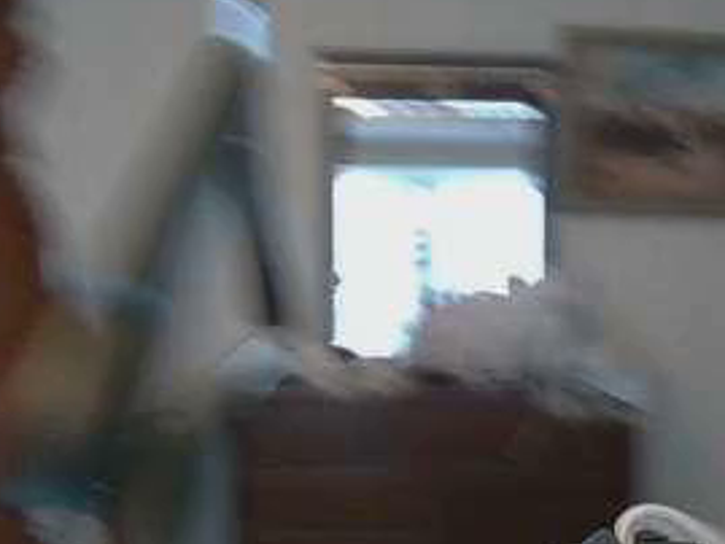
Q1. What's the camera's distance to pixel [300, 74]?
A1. 348.5 centimeters from the camera.

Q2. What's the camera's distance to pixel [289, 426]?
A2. 299.0 centimeters from the camera.

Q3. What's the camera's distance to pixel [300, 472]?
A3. 298.9 centimeters from the camera.

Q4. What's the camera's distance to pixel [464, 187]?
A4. 341.3 centimeters from the camera.

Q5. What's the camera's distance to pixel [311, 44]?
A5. 348.4 centimeters from the camera.

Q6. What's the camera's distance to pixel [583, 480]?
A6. 292.7 centimeters from the camera.

